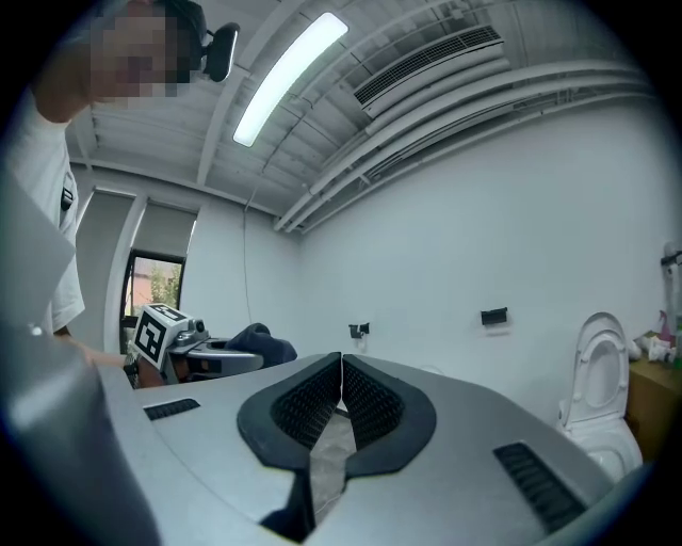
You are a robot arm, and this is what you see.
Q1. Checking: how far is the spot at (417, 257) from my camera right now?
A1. Approximately 49.6 in.

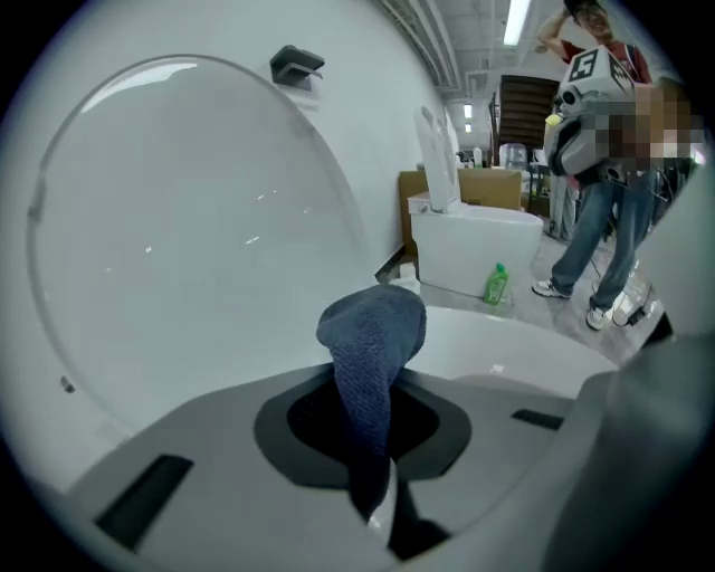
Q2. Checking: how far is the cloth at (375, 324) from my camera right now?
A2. Approximately 3.5 in.

